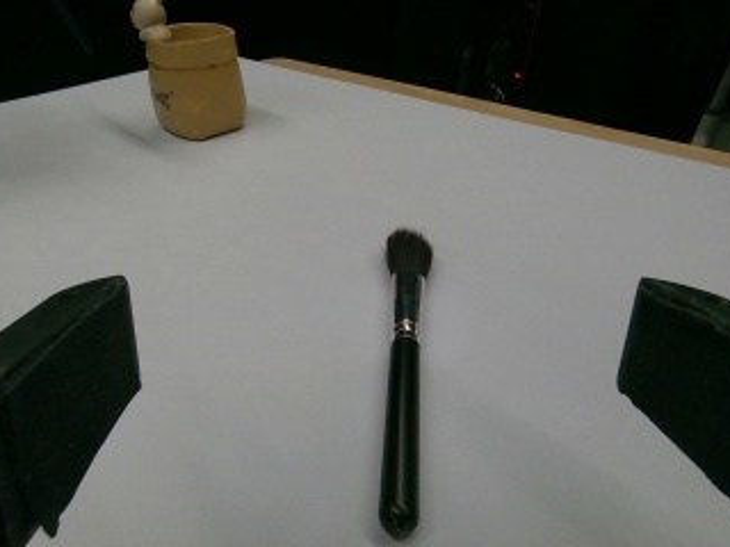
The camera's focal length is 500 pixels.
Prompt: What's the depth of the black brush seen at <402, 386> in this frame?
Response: It's roughly 6.9 in from the lens.

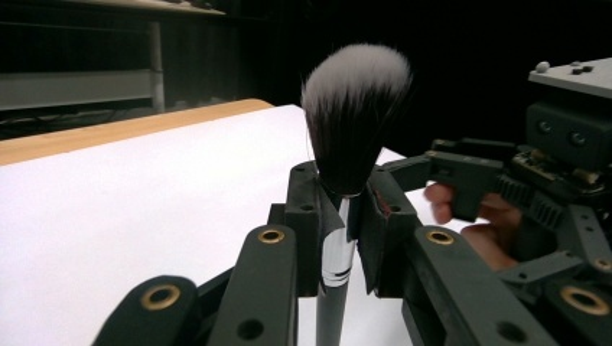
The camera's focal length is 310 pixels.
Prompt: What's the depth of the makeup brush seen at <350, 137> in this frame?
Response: It's roughly 3.2 in from the lens.

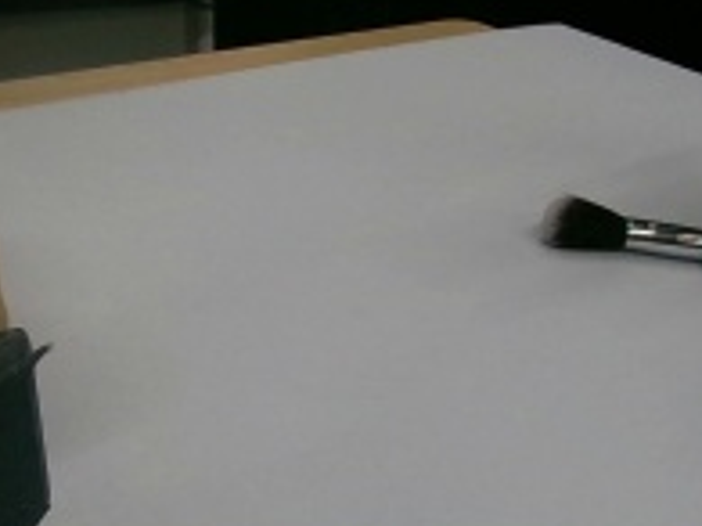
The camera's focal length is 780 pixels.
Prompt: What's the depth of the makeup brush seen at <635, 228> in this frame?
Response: It's roughly 13.4 in from the lens.

